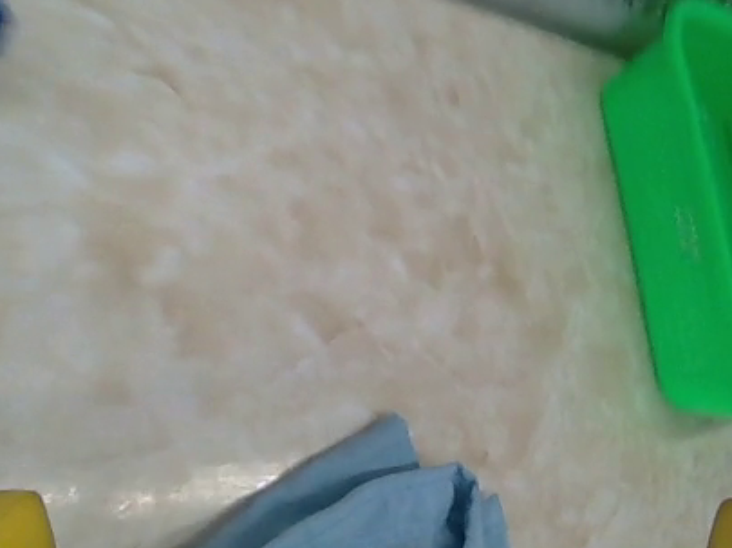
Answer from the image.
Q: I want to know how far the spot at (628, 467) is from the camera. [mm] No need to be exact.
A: That's 566 mm.
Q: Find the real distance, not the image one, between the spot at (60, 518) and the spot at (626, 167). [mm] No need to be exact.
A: That's roughly 513 mm.
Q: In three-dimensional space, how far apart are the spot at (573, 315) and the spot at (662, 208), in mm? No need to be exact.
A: Around 119 mm.
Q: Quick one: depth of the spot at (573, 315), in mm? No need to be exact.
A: It's about 562 mm away.
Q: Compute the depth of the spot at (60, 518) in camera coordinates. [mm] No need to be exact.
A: Maybe 316 mm.
